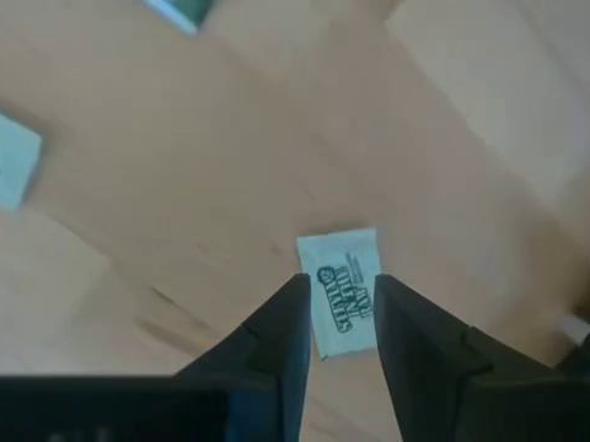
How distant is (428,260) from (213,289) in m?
0.096

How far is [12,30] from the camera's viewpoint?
0.139m

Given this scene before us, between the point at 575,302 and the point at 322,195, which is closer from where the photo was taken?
the point at 322,195

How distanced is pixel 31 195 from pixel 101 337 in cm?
6.5

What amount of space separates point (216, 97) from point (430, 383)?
12.3 cm

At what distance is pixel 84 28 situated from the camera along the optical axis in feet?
0.462

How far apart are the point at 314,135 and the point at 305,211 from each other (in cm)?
3.1

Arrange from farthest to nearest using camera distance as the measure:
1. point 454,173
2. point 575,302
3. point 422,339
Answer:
point 575,302 → point 454,173 → point 422,339

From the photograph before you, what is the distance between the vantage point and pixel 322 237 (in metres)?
0.171

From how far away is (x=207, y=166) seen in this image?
0.519 ft

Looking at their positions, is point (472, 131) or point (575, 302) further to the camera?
point (575, 302)

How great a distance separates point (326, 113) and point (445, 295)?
0.329ft

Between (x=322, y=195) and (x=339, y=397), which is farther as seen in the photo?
(x=339, y=397)

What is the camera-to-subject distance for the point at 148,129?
0.152m

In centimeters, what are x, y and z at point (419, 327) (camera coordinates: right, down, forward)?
(2.4, 2.1, 7.7)

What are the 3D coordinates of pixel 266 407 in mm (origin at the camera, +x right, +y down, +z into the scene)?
(-3, 22, 48)

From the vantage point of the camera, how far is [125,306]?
6.75 inches

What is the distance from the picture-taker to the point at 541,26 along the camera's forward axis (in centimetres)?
15.5

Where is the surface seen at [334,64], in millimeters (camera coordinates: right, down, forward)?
(15, -60, 152)

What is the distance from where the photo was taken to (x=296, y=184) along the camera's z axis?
0.537ft

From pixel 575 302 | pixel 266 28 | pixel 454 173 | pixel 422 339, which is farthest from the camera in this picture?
pixel 575 302

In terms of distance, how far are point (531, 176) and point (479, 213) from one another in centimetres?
2.8

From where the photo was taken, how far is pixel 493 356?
0.195 ft
